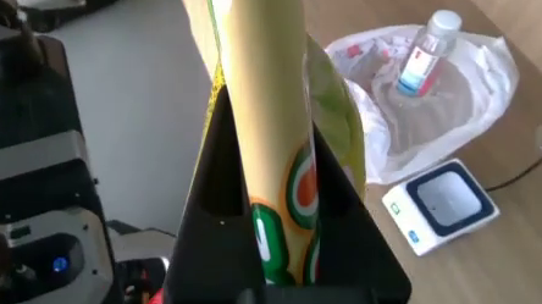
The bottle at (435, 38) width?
roughly 4.1 cm
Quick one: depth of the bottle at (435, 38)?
roughly 55.8 cm
